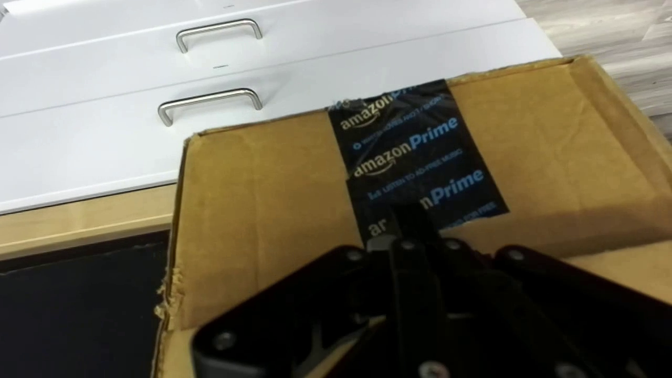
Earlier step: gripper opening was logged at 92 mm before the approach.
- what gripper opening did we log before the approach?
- The logged gripper opening was 92 mm.
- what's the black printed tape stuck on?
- It's stuck on the top of the cardboard box.
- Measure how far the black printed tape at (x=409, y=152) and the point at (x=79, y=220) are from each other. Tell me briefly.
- Estimated: 34.9 cm.
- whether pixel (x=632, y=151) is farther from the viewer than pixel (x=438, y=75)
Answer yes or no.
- No
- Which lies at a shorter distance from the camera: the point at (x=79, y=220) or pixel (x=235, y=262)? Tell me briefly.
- Pixel (x=235, y=262), by the look of it.
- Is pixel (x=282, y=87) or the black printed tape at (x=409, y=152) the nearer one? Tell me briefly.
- Going with the black printed tape at (x=409, y=152).
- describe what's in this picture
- A dark gripper is in front of a cardboard box sealed with Amazon Prime tape, with white drawers with metal handles behind it and some grey wood-look flooring at the top right.
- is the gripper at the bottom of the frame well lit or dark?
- It's dark, with most of its detail lost in shadow.
